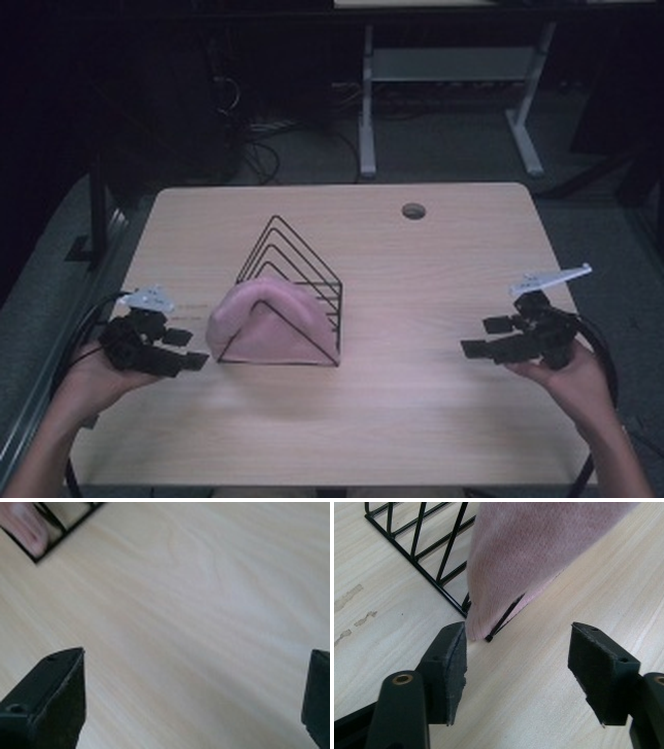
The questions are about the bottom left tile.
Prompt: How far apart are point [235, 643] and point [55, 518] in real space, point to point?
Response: 18.7 centimeters.

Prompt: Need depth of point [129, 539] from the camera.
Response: 25.5 centimeters.

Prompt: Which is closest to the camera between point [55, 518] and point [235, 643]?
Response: Point [235, 643].

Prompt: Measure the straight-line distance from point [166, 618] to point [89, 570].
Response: 7.6 centimeters.

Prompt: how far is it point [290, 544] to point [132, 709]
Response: 13.5 centimeters.

